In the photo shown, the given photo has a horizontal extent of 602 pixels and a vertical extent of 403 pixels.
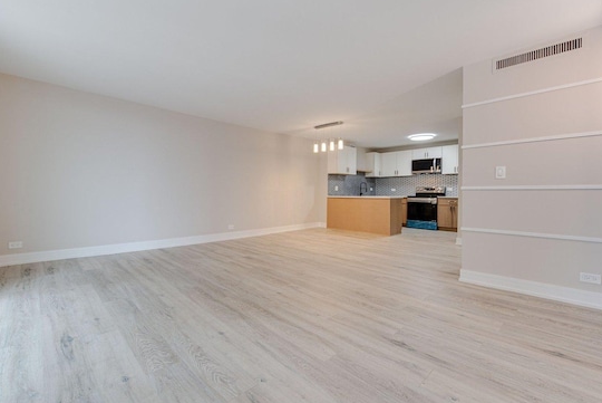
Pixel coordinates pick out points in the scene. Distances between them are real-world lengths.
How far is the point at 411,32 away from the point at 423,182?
6956mm

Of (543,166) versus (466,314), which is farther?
(543,166)

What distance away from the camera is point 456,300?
108 inches

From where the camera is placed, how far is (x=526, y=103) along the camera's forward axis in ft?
9.90

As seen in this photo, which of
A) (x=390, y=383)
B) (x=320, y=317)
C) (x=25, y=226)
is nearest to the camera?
(x=390, y=383)

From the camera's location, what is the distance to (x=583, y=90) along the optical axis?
2.76m

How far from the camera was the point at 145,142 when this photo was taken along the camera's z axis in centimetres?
460

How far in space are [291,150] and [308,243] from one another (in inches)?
114

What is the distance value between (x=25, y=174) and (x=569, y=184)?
21.0 feet

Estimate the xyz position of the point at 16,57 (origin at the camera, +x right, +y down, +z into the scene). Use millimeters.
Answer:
(-3337, -1679, 2895)

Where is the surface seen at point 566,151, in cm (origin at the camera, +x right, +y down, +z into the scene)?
(251, -48, 284)

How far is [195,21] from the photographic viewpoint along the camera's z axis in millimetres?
2383

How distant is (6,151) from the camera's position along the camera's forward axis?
335cm

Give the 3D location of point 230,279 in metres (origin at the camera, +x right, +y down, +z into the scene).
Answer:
(-0.85, 0.92, 3.17)

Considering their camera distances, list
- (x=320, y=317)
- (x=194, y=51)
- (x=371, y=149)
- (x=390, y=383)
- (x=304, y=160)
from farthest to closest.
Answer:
(x=371, y=149), (x=304, y=160), (x=194, y=51), (x=320, y=317), (x=390, y=383)

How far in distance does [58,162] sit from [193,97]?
7.23 feet

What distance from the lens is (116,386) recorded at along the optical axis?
1369 mm

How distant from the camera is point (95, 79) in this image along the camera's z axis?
3.52m

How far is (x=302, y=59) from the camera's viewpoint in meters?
3.16

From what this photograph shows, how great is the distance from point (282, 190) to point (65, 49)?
5.04 metres

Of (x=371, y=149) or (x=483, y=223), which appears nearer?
(x=483, y=223)

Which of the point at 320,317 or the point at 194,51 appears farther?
the point at 194,51

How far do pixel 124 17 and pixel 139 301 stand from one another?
256 centimetres
